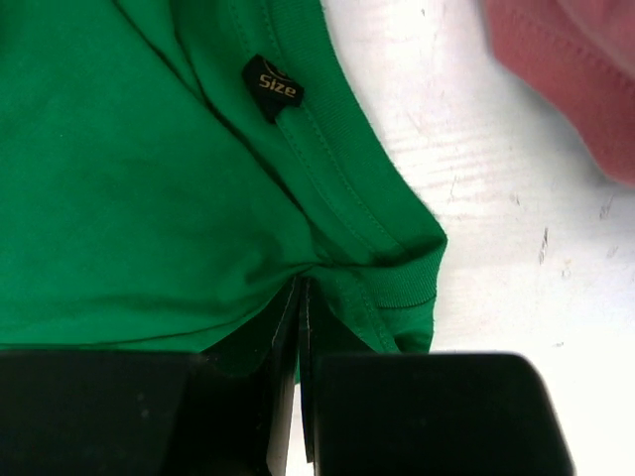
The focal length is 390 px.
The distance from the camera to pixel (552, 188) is 139 millimeters.
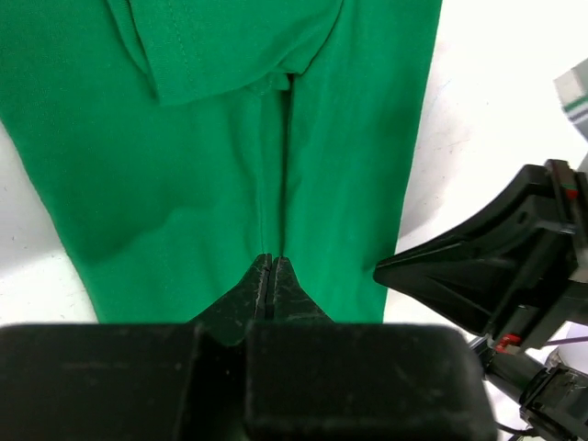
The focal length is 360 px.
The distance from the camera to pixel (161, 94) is 149 millimeters.
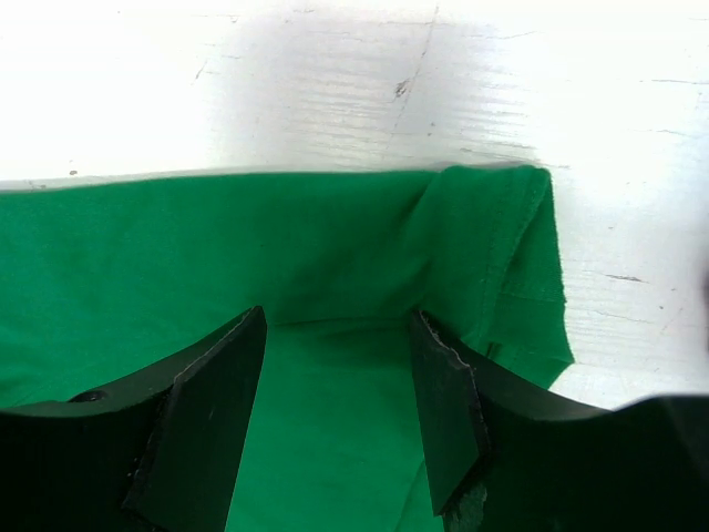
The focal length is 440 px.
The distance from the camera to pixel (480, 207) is 133 millimeters.
